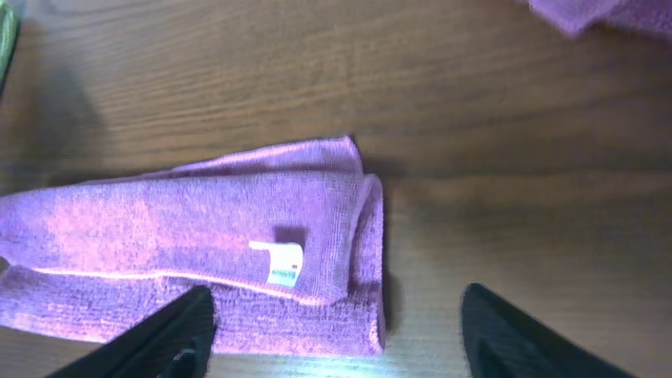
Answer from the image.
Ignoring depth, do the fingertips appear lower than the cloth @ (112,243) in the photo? yes
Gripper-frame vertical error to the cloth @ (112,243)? down by 5.4 cm
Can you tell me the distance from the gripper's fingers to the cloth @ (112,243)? 19.2 cm
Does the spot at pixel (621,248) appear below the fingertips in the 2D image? no
